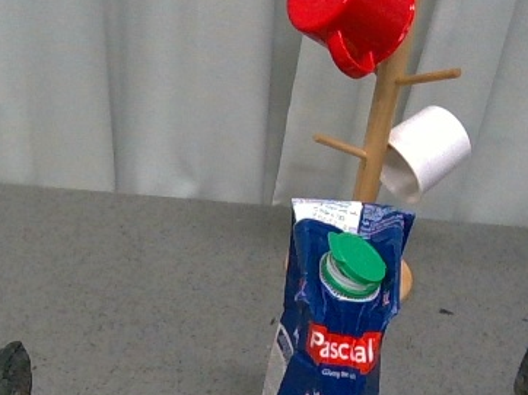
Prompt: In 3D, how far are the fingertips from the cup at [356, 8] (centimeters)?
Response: ~36.5 centimeters.

